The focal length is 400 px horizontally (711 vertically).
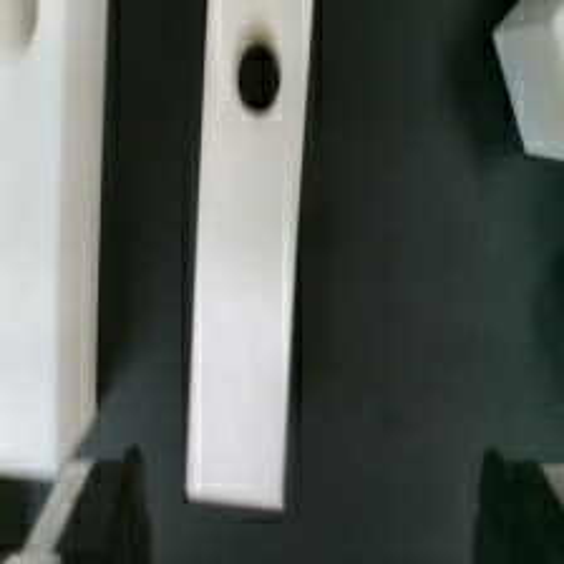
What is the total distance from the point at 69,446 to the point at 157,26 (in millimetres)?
87

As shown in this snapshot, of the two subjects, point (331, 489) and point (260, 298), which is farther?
point (331, 489)

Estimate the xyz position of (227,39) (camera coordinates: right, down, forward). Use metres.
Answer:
(-0.017, -0.040, 0.119)

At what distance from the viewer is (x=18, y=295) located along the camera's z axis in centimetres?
12.3

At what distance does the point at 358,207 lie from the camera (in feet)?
0.50

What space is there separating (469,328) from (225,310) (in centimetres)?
9.8

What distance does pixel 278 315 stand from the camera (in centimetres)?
12.5

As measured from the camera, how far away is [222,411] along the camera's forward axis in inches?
5.02

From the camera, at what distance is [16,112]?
0.12 meters

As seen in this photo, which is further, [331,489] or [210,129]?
[331,489]

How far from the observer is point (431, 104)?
5.92 inches

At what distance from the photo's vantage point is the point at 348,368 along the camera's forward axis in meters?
0.16

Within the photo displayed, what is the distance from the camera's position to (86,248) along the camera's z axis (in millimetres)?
140

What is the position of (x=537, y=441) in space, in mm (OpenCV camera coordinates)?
(104, 38, 165)

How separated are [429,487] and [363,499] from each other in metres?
0.03

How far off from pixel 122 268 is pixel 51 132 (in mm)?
37

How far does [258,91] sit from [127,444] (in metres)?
0.09

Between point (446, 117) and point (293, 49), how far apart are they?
0.07 m

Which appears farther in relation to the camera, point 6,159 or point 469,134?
point 469,134

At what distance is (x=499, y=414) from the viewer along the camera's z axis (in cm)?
16.3

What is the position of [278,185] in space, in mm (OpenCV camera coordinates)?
(-2, -16, 122)
